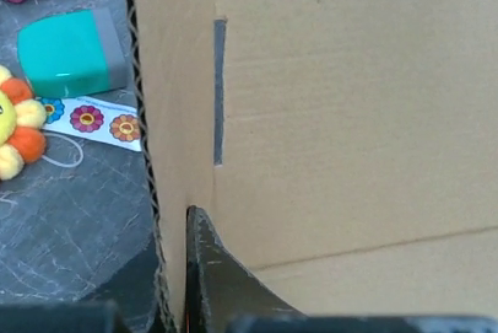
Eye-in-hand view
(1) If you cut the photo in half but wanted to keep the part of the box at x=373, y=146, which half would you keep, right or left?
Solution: right
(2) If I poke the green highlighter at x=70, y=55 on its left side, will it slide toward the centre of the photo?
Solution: yes
